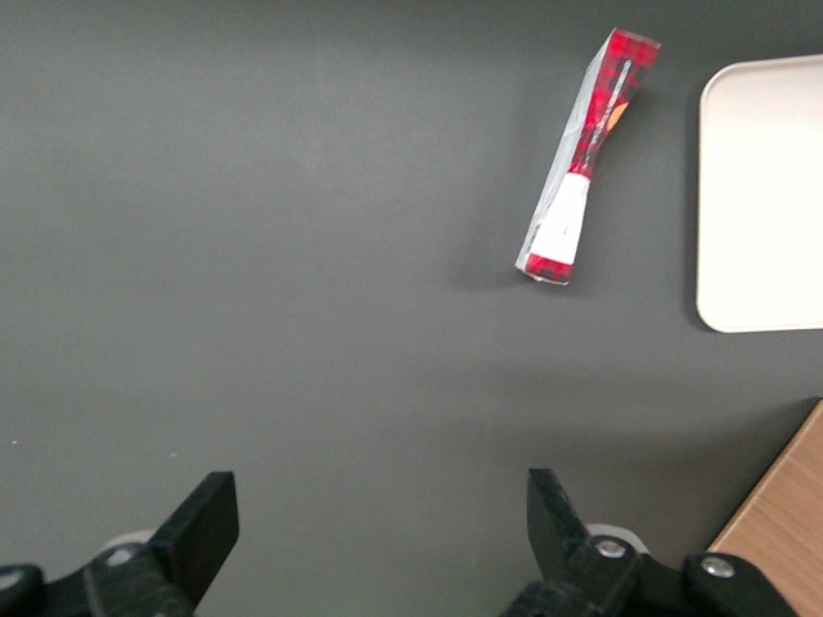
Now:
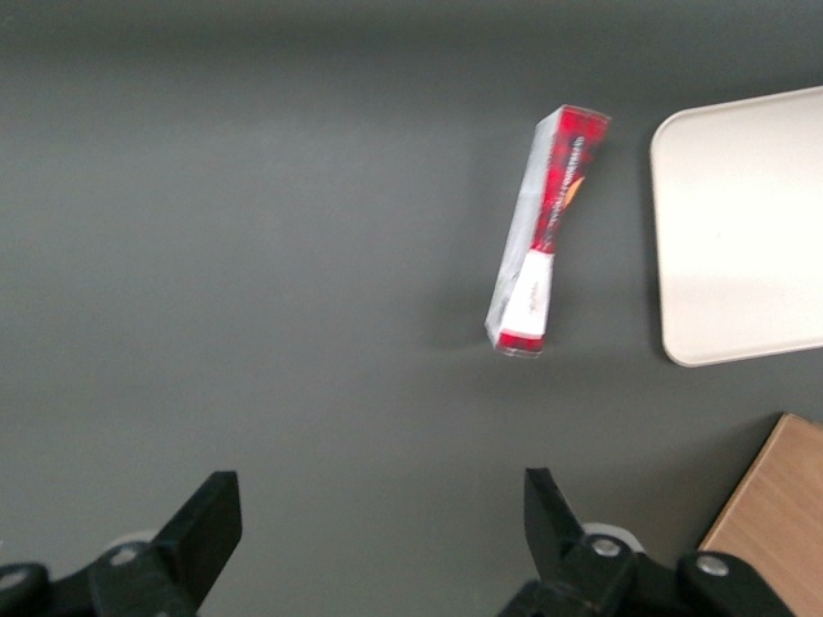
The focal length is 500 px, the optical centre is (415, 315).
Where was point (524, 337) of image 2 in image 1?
[552, 261]
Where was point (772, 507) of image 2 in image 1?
[802, 489]
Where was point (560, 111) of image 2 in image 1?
[610, 37]
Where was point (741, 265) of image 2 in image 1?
[787, 231]
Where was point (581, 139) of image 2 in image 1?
[629, 63]
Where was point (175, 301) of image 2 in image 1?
[215, 213]
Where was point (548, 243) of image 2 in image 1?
[585, 165]
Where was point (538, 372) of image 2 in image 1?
[563, 322]
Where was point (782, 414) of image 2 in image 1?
[819, 400]
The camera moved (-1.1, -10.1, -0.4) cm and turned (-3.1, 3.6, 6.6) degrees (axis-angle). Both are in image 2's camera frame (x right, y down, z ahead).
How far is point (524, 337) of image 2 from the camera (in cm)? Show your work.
In image 1: (552, 261)
Lens distortion: small
Without the rotation = (552, 261) rotated by (3.1, -3.6, -6.6) degrees = (511, 221)
Disparity in y = 221 - 337 = -116 px
Pixels from centre = 221 - 315 = -94 px
Depth = (focal length * move down - pixels from centre * move ahead) / disparity = (500 * (-10.1) - (-94) * (-0.4)) / (-116) = (-5050 - 37.6) / (-116) = -5087.6 / (-116) = 43.9 cm
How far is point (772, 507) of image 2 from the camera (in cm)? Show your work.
In image 1: (802, 489)
Lens distortion: small
Without the rotation = (802, 489) rotated by (3.1, -3.6, -6.6) degrees = (764, 411)
Disparity in y = 411 - 507 = -96 px
Pixels from centre = 411 - 315 = 96 px
Depth = (focal length * move down - pixels from centre * move ahead) / disparity = (500 * (-10.1) - 96 * (-0.4)) / (-96) = (-5050 - (-38.4)) / (-96) = -5011.6 / (-96) = 52.2 cm
